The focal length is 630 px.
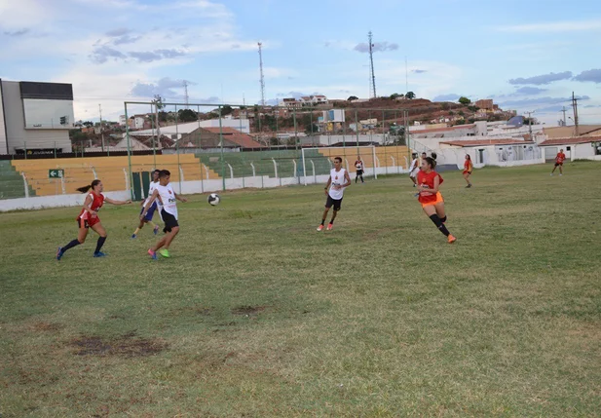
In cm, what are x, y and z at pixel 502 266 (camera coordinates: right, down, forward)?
(319, 91, 999)

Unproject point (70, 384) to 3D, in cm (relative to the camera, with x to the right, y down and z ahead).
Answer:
(-202, 154, 554)

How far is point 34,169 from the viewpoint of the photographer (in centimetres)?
4112

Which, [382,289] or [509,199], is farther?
[509,199]

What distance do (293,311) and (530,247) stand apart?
576cm

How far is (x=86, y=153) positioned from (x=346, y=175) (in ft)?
139

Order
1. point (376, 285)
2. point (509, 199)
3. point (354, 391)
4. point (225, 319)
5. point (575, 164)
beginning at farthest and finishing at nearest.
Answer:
point (575, 164) → point (509, 199) → point (376, 285) → point (225, 319) → point (354, 391)

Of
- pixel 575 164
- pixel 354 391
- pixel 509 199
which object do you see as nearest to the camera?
pixel 354 391

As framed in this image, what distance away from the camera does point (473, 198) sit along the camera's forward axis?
953 inches

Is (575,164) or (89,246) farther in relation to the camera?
(575,164)

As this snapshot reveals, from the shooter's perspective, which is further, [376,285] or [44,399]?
[376,285]

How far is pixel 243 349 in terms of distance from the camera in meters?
6.35

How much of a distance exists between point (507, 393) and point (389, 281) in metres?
4.50

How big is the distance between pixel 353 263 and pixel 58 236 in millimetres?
10812

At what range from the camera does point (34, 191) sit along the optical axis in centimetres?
3662

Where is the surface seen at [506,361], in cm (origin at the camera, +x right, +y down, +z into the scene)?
(180, 134, 553)

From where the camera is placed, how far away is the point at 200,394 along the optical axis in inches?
202

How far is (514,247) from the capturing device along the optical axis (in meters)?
11.7

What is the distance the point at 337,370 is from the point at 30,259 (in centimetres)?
1032

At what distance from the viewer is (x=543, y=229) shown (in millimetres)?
14023

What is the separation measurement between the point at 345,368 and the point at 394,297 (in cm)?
281

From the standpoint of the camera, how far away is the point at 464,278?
9.24 metres

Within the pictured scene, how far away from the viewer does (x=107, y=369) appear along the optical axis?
5.91 m
